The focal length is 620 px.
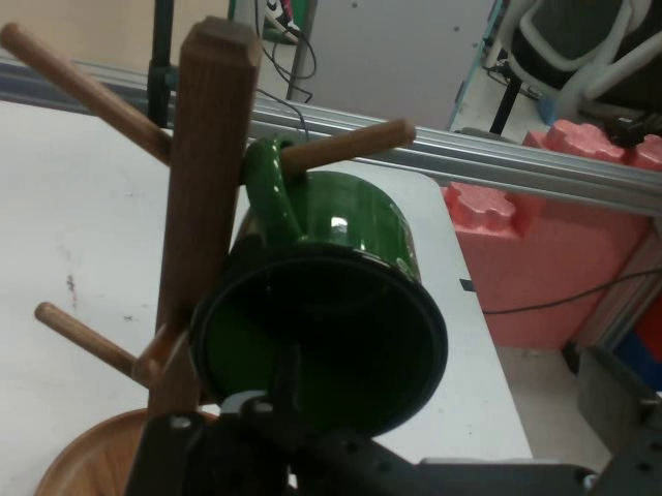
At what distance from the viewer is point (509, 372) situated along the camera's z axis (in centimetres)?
138.6

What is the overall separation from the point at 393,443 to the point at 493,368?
0.450 feet

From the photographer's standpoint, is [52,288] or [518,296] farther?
[518,296]

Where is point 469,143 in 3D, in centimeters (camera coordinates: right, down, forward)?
(22.1, -16.8, 101.0)

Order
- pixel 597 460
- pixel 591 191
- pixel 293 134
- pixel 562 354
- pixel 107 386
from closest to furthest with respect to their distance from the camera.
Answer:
pixel 107 386 → pixel 293 134 → pixel 591 191 → pixel 597 460 → pixel 562 354

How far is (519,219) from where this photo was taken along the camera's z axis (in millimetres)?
1224

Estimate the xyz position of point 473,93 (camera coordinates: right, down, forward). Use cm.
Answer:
(60.6, -66.1, 269.6)

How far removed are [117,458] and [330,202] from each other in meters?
0.273

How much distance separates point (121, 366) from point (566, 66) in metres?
1.422

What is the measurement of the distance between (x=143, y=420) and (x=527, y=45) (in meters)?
1.471

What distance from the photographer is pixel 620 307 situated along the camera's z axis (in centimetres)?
132.7

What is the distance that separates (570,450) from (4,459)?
44.42 inches

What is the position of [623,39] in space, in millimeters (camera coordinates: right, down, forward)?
(617, -441, 1337)

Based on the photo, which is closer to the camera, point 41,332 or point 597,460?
point 41,332

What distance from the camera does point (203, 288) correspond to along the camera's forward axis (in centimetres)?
23.3

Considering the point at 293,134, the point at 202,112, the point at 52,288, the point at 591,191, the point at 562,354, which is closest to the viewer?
the point at 202,112

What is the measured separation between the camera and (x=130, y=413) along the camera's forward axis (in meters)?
0.419

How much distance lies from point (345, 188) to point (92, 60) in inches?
37.09

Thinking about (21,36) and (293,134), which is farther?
(293,134)

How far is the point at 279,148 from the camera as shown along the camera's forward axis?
216 mm

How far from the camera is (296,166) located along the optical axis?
0.705 ft

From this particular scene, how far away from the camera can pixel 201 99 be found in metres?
0.187

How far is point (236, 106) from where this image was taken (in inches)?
7.48
